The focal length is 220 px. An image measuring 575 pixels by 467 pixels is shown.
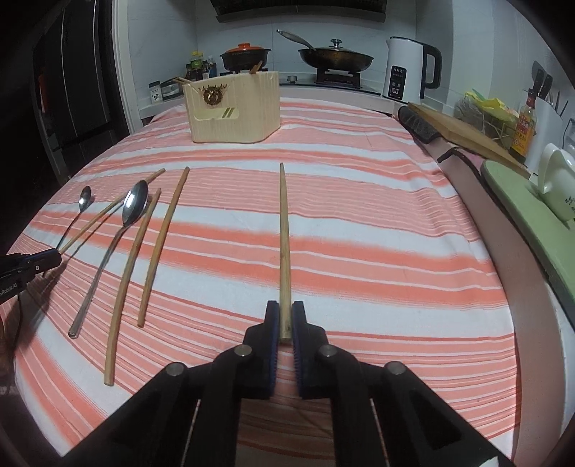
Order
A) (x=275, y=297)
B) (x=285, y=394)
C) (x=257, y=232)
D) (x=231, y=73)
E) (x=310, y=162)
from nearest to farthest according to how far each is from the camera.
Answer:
(x=285, y=394), (x=275, y=297), (x=257, y=232), (x=310, y=162), (x=231, y=73)

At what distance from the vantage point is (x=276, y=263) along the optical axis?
169 millimetres

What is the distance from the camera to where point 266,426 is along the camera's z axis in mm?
91

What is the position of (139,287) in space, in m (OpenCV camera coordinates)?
(-0.119, 0.032, 0.153)

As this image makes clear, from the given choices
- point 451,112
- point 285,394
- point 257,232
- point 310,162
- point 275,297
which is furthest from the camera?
point 451,112

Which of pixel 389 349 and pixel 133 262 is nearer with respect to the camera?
pixel 389 349

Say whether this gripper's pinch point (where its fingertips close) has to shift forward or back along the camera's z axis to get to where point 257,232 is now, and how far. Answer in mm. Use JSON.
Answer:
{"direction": "forward", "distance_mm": 64}

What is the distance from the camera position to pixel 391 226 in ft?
0.633

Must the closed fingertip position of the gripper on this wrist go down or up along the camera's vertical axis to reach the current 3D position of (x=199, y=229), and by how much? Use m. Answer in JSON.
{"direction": "up", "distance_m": 0.054}

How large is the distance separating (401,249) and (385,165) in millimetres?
166

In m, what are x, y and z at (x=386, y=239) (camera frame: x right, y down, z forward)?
(0.092, -0.008, 0.182)

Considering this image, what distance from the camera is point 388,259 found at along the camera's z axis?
167 millimetres

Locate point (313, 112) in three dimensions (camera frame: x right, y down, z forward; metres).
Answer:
(0.080, -0.356, 0.500)

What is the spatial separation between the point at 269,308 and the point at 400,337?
0.088 meters

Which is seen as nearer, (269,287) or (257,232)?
(269,287)

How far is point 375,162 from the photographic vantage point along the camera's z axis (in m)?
0.284

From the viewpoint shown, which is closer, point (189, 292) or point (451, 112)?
point (189, 292)

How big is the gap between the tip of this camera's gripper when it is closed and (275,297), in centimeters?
2.2

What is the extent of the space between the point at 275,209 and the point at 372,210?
0.098 metres

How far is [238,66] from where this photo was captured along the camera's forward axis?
2.385ft

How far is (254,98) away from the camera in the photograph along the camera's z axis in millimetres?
294

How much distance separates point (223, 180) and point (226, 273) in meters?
0.144

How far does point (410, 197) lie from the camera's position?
227 mm

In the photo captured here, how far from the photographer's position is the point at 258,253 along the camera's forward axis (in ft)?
0.581

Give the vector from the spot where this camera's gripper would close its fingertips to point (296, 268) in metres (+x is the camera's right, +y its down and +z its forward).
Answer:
(0.008, -0.021, 0.037)

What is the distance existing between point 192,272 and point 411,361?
171 mm

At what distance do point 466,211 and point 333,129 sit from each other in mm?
298
